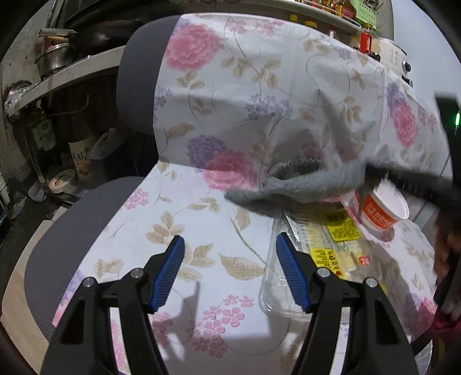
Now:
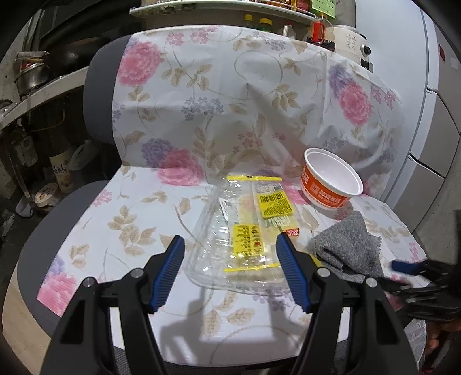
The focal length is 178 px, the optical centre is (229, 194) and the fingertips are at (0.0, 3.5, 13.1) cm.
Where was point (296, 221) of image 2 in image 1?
[364, 246]
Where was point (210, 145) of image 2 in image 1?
[272, 151]
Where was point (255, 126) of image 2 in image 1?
[320, 136]
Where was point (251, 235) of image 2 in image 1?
[330, 263]
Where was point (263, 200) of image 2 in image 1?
[328, 219]
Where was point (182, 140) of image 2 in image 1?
[239, 141]
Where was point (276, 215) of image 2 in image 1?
[346, 239]
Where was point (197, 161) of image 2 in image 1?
[252, 167]
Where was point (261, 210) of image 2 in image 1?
[330, 231]
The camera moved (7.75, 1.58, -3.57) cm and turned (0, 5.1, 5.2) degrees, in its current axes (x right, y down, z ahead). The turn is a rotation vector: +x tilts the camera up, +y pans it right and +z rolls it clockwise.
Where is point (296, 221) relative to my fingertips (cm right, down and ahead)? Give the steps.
Match in image 1: (364, 246)
Lens distortion: too large to triangulate
Depth by eye ≈ 23.3 cm
Right of the camera ≈ 9.2 cm
Down from the camera ≈ 3.7 cm
Offset = (right, down, depth) − fingertips = (9.2, 3.7, 23.3) − (0.0, 3.5, 13.1) = (9.2, 0.2, 10.2) cm
Between the fingers? no
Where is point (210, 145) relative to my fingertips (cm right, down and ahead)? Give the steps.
Match in image 1: (272, 151)
Lens distortion: small
Without the rotation = (272, 151) rotated by (0, -5.1, -5.2) degrees = (252, 149)
Shift in x = 252 − 210 = 42 px
Pixels from centre = 252 − 229 = 23 px
Depth = (focal length × move right − pixels from centre × move ahead) ÷ shift = (178 × 7.75 − 23 × (-3.57)) ÷ 42 = (1379.5 − (-82.11)) ÷ 42 = 1461.61 ÷ 42 = 34.8 cm
Right of the camera ≈ -3.9 cm
Down from the camera ≈ -9.8 cm
Offset = (right, down, depth) − fingertips = (-3.9, -9.8, 34.8) − (0.0, 3.5, 13.1) = (-3.9, -13.3, 21.7) cm
Between the fingers? no
